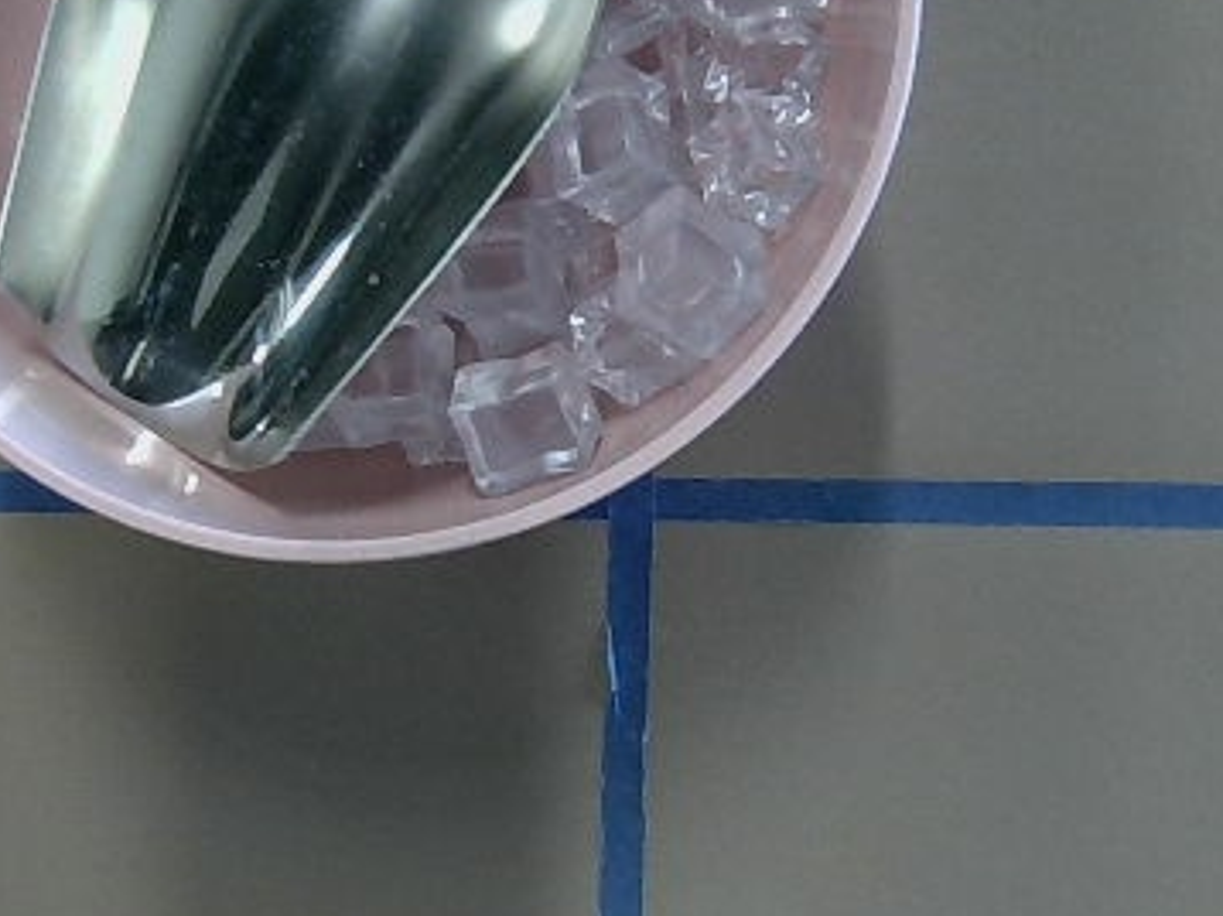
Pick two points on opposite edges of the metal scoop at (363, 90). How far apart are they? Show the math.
Actual size ~ 9.4 cm
Edge pixels: (54, 2), (533, 139)
Size in pixels = sqrt((533 - 54)**2 + (139 - 2)**2) = 498 px
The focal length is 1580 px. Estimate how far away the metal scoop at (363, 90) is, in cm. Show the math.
Distance = focal length * actual size / size in pixels = 1580 * 9.4 / 498 = 29.8 cm
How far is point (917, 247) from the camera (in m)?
0.357
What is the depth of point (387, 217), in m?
0.290
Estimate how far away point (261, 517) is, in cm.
29.1
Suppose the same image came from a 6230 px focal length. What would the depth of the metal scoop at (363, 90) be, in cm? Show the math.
Distance = focal length * actual size / size in pixels = 6230 * 9.4 / 498 = 117.6 cm
